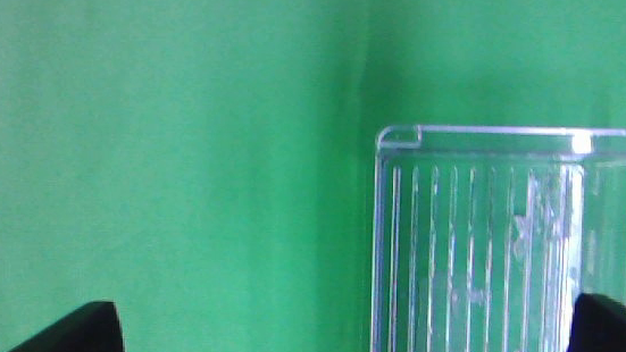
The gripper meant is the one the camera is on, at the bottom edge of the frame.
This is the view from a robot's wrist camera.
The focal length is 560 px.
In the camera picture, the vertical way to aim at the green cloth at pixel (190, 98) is up.
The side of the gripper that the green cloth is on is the left.
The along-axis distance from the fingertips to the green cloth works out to 203 mm.
